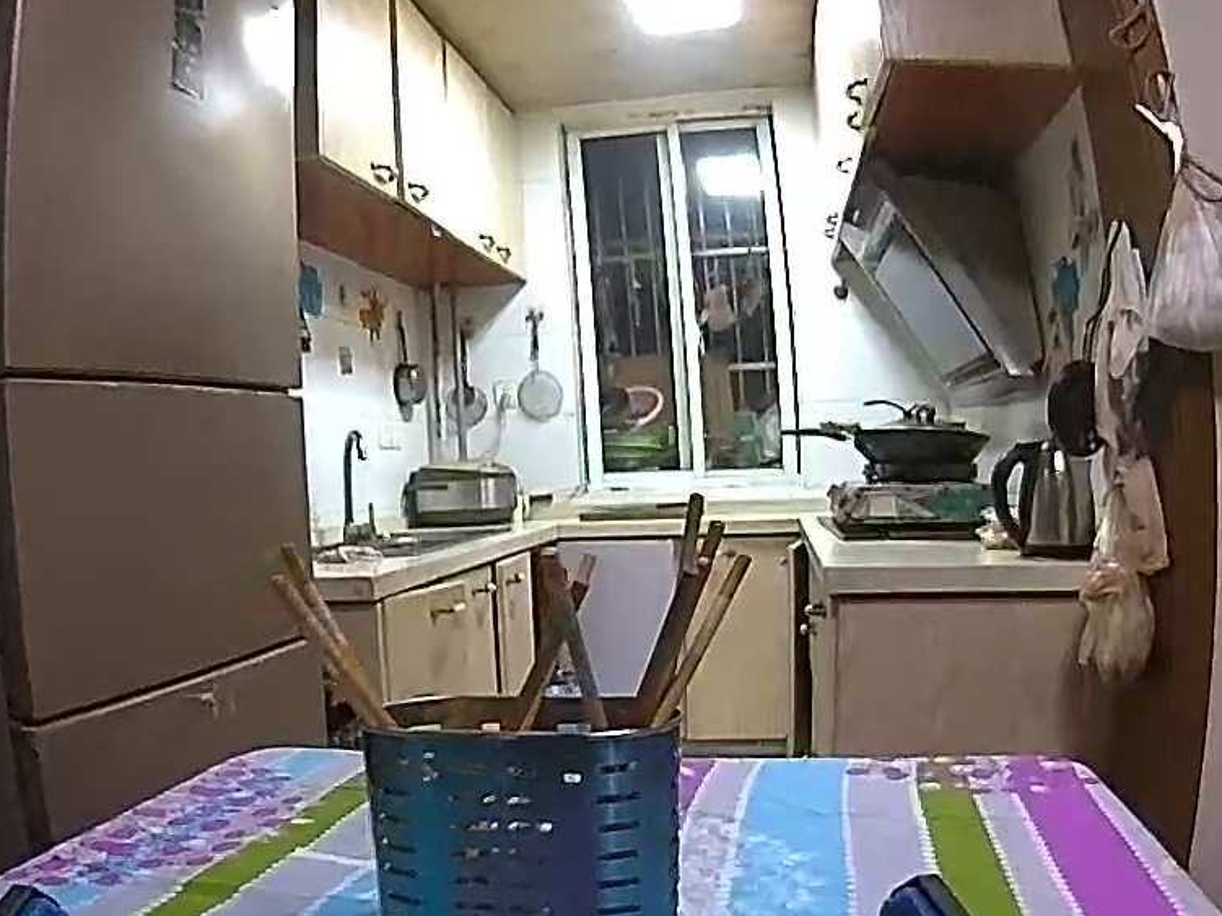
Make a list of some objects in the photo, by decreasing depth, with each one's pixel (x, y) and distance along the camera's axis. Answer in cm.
1. black frying pan: [928, 448]; 205.1 cm
2. range hood: [946, 264]; 196.5 cm
3. electric kettle: [1043, 493]; 156.3 cm
4. white plastic bag: [1141, 544]; 122.4 cm
5. white plastic bag: [1117, 342]; 121.6 cm

